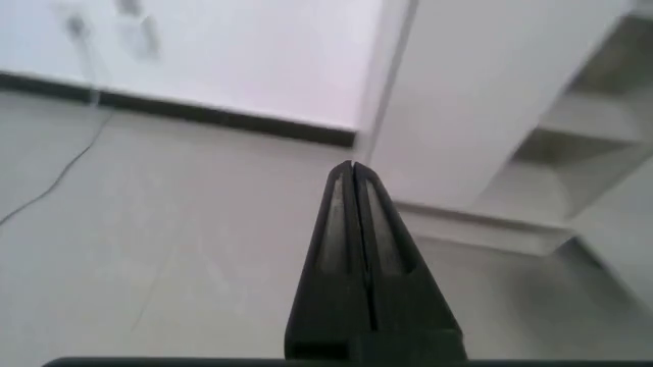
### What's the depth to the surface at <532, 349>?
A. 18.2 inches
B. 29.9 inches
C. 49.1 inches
B. 29.9 inches

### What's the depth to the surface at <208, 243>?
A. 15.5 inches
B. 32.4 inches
B. 32.4 inches

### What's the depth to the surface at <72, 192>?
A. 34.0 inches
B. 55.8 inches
A. 34.0 inches

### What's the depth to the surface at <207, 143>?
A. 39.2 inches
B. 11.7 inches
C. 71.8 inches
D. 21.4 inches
A. 39.2 inches

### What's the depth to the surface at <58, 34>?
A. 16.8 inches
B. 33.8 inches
B. 33.8 inches

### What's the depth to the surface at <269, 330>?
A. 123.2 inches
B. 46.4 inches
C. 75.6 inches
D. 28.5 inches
D. 28.5 inches

